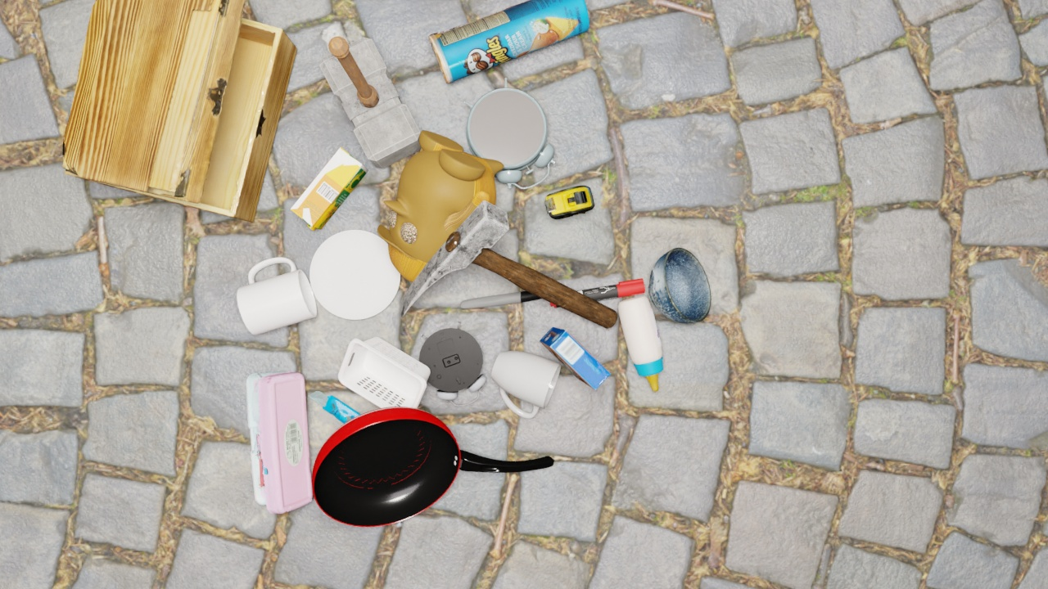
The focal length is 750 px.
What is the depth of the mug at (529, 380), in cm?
112.4
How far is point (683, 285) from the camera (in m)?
1.09
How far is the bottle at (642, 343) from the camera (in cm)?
113.3
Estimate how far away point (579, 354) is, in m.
1.06
